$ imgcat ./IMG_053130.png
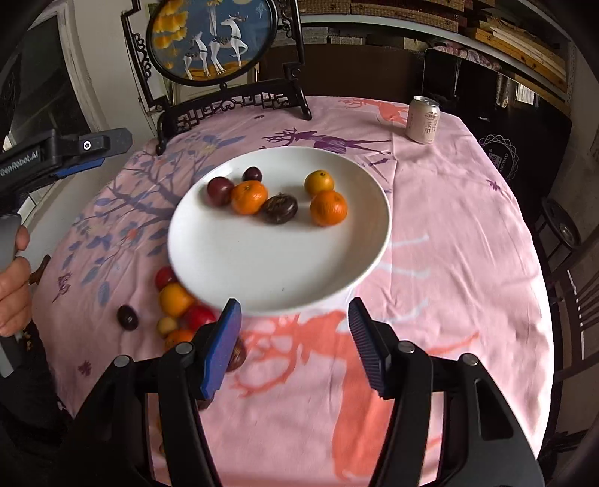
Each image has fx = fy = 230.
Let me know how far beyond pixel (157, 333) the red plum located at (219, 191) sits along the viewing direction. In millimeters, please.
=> It's 73 mm deeper.
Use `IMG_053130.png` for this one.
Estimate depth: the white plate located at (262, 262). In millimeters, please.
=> The camera is 240 mm from the white plate located at (262, 262).
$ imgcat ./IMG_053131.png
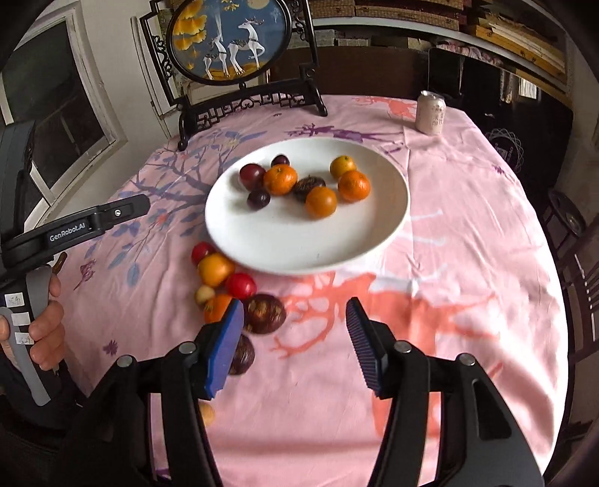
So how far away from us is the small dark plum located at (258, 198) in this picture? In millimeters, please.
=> Depth: 282 mm.
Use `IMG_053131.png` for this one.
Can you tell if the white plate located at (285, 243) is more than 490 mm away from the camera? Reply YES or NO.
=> NO
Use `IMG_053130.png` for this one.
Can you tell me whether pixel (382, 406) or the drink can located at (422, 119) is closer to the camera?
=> The nearer one is pixel (382, 406).
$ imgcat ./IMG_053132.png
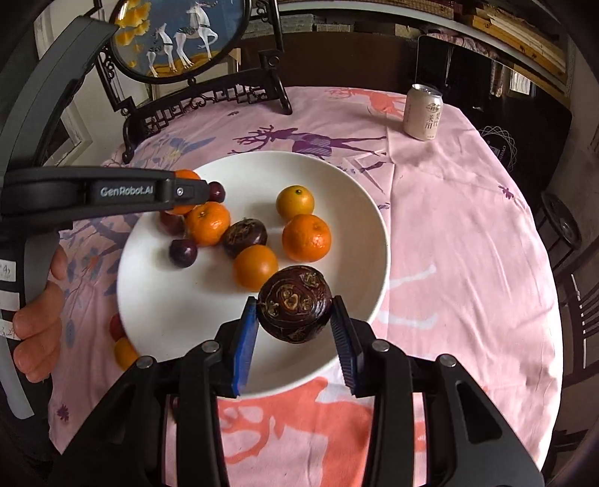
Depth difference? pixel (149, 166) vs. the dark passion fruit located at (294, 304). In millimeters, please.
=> That's about 244 mm.
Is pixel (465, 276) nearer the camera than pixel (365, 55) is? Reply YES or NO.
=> YES
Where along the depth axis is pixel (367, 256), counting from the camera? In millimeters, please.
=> 181 mm.
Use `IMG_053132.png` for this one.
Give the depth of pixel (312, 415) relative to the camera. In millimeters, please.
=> I'd estimate 134 mm.
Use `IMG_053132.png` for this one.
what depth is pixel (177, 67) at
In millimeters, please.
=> 321 mm or so.
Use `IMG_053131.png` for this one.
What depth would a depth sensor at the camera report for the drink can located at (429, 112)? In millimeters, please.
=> 355 mm from the camera.
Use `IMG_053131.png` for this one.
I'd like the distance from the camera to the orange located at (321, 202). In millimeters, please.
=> It's about 251 mm away.
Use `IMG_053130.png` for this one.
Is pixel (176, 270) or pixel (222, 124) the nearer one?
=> Pixel (176, 270) is in front.
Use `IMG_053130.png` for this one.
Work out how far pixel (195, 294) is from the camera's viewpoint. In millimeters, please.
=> I'd estimate 190 mm.
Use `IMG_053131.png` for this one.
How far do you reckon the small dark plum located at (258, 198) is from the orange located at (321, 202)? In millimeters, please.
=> Around 82 mm.
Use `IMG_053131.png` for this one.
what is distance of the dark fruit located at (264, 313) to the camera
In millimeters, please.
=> I'd estimate 196 mm.
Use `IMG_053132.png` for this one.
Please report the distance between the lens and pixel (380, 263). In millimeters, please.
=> Pixel (380, 263) sits about 167 mm away.
